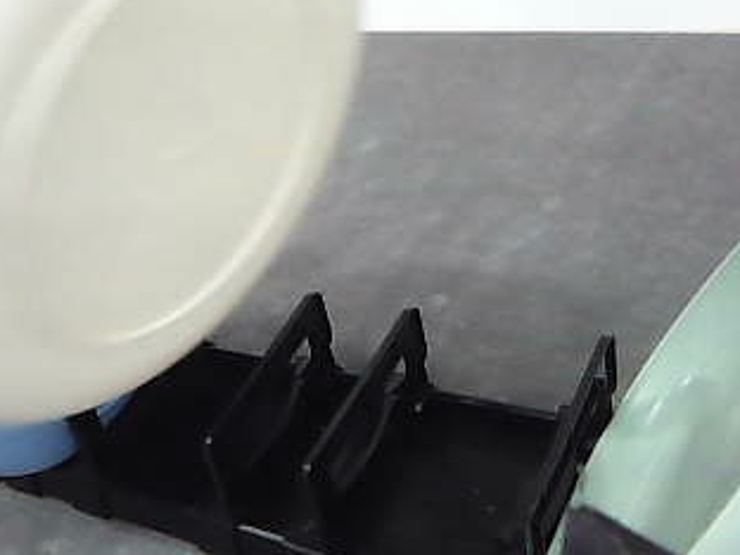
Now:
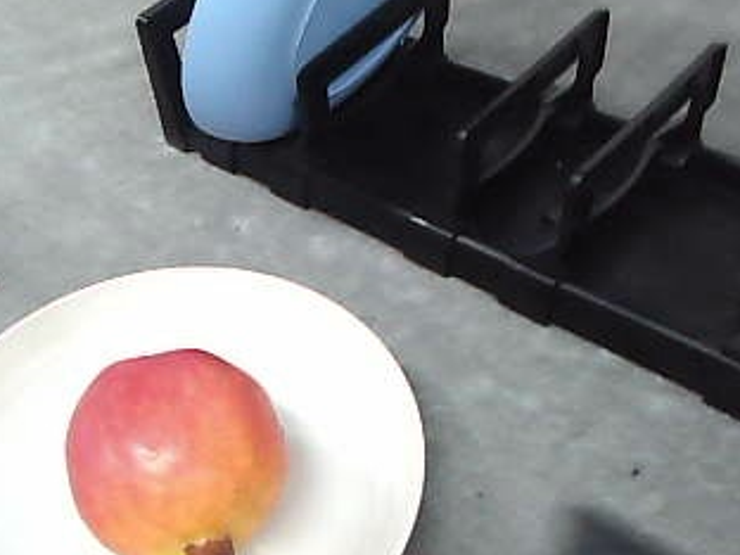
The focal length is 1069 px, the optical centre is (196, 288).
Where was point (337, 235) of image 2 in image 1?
[140, 541]
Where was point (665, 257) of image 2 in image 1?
[423, 502]
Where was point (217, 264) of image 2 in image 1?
out of view
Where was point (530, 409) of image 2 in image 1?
out of view
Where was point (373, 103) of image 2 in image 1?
[152, 403]
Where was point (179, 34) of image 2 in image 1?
out of view
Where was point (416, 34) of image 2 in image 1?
hidden
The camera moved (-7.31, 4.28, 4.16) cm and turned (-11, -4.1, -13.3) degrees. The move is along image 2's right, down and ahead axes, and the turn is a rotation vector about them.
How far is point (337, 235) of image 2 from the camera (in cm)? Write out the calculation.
Same point in image 1: (140, 541)
Lens distortion: small
Corrected for the turn = (140, 541) rotated by (11, 4.1, 13.3) degrees = (185, 322)
Shift in x = 185 − 337 = -152 px
Pixels from centre = 185 − 196 = -11 px
Depth = (focal length × move right − pixels from centre × move ahead) / shift = (1069 × (-7.31) − (-11) × 4.16) / (-152) = (-7814.39 − (-45.76)) / (-152) = -7768.63 / (-152) = 51.1 cm
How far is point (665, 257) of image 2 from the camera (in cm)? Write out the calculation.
Same point in image 1: (423, 502)
Lens distortion: small
Corrected for the turn = (423, 502) rotated by (11, 4.1, 13.3) degrees = (466, 352)
Shift in x = 466 − 665 = -199 px
Pixels from centre = 466 − 196 = 270 px
Depth = (focal length × move right − pixels from centre × move ahead) / shift = (1069 × (-7.31) − 270 × 4.16) / (-199) = (-7814.39 − 1123.2) / (-199) = -8937.59 / (-199) = 44.9 cm
